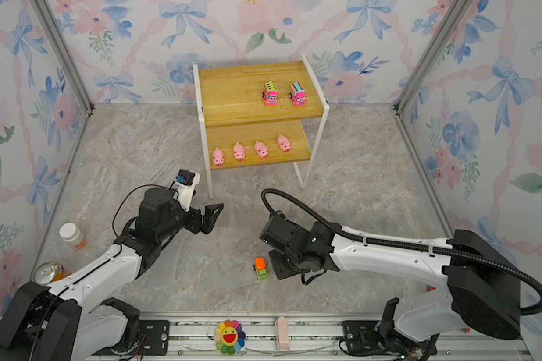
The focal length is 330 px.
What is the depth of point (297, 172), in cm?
104.0
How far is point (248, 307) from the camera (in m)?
0.80
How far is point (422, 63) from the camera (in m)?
1.09
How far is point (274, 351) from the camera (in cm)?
74.1
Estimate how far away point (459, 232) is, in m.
0.47
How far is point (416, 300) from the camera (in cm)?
59.9
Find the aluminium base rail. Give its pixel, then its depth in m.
(205, 350), 0.744 m
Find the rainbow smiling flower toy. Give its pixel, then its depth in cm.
(229, 336), 74.9 cm
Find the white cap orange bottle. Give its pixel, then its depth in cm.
(69, 232), 83.8 cm
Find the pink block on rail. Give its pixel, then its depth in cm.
(283, 331), 74.9 cm
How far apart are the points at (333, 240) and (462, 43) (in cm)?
77.2
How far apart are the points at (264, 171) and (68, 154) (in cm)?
68.5
